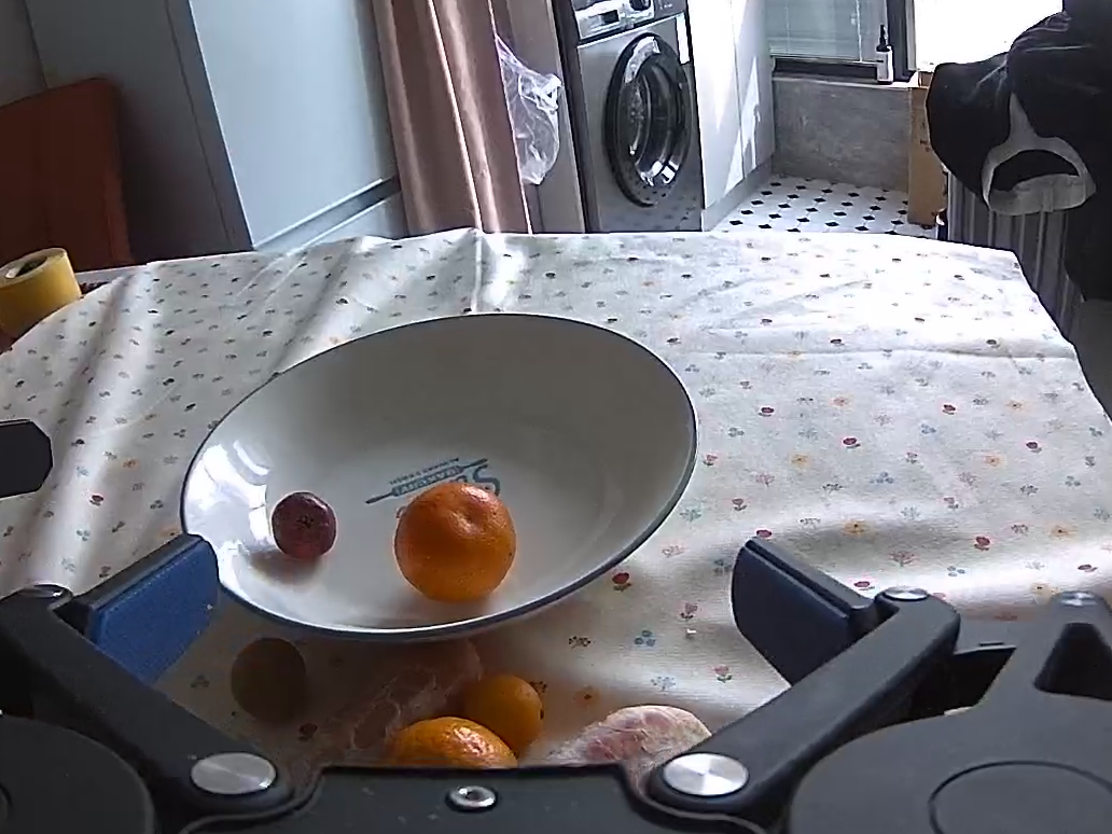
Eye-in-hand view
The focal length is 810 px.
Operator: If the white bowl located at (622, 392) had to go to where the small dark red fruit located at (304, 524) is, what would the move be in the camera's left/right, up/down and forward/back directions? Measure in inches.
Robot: Left: 5.2 inches, down: 2.0 inches and back: 1.5 inches.
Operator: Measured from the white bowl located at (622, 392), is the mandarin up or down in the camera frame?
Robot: Down.
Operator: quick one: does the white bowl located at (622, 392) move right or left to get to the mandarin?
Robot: Left.
